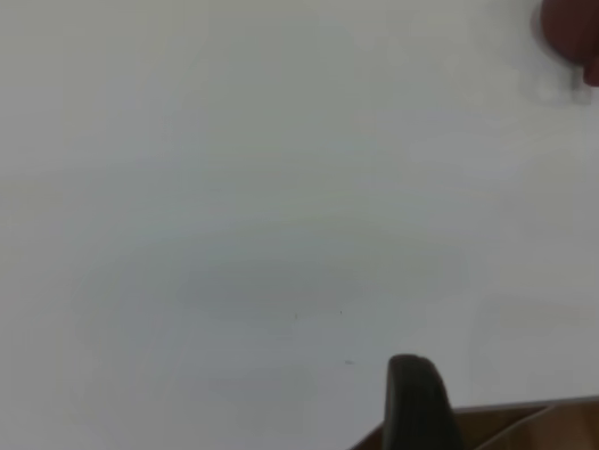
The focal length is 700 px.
Question: Is point column 175, row 153 out past 300 millimeters from the camera? True or false?
Answer: true

Question: Is point column 277, row 443 further away from the camera than point column 540, row 221? True or false?
Answer: false

Question: Which has the lower depth value, point column 172, row 303 or point column 445, row 89?
Answer: point column 172, row 303

Question: How distant is point column 313, row 176 from point column 445, row 89 in mm?
Answer: roughly 139 millimeters

Question: Need depth of point column 271, row 351 from the camera. [mm]
Answer: roughly 473 millimeters

Question: How far does the camera sit from point column 313, row 176 in mm?
Answer: roughly 540 millimeters

Question: Let me check the distance from point column 540, row 221 to point column 277, row 443. [mm]
Answer: roughly 255 millimeters

